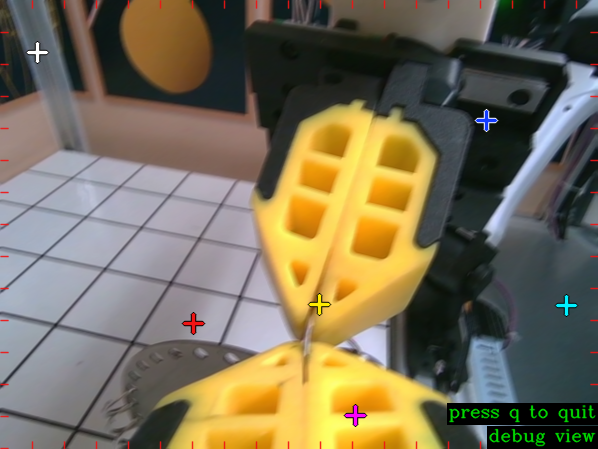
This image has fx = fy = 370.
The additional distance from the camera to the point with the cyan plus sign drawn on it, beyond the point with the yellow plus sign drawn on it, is 437 mm.
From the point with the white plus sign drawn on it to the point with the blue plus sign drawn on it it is 872 mm.
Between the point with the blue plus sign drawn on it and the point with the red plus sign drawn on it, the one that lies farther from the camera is the point with the red plus sign drawn on it.
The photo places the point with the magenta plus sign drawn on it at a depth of 61 mm.
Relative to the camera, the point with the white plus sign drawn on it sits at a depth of 713 mm.
